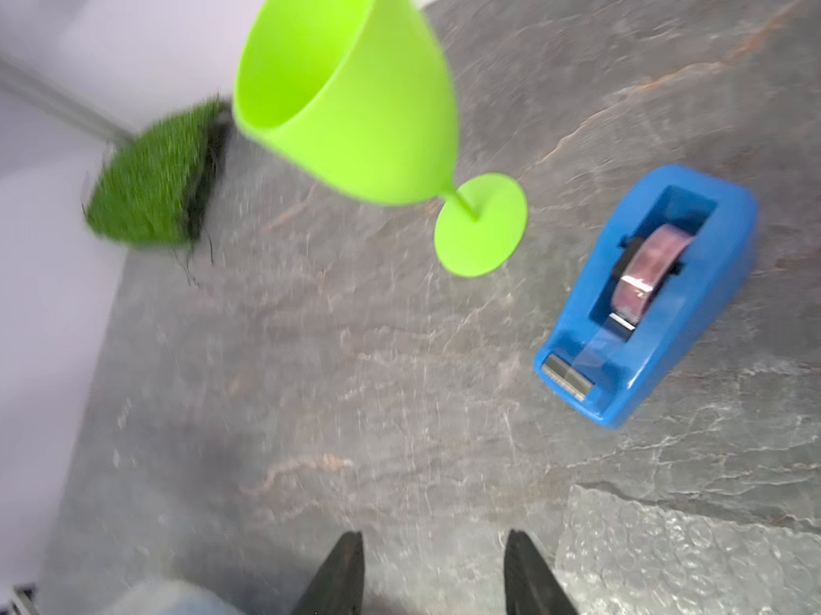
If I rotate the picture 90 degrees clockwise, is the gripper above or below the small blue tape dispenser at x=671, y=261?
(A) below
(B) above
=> B
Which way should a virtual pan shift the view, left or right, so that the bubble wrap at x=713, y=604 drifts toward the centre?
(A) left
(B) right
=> B
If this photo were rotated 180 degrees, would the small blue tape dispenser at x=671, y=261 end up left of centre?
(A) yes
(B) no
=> A
